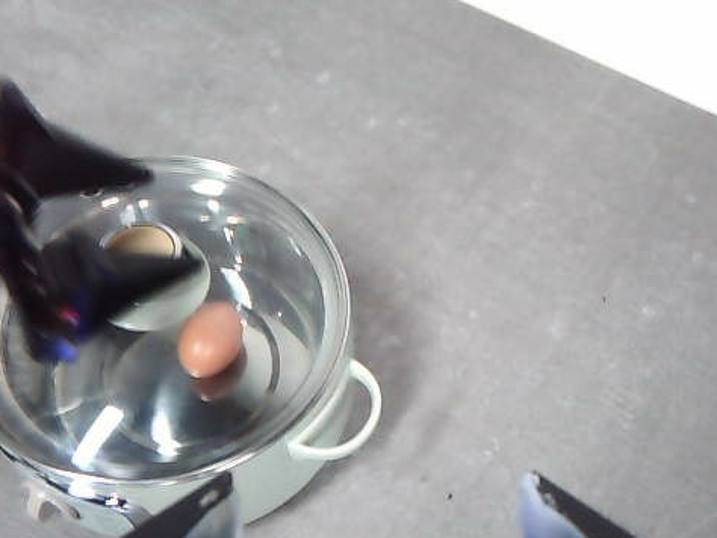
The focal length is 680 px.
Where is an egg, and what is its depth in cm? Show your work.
Location: (211, 337)
Opposite edges: (210, 303), (210, 375)
Apparent size = 375 - 303 = 72 px
True size ≈ 5.2 cm
Depth = focal length × true size / apparent size = 680 × 5.2 / 72 = 49.1 cm
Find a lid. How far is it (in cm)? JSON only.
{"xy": [120, 413], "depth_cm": 51.0}
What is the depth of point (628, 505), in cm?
53.0
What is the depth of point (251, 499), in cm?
44.0
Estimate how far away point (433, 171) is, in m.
0.67
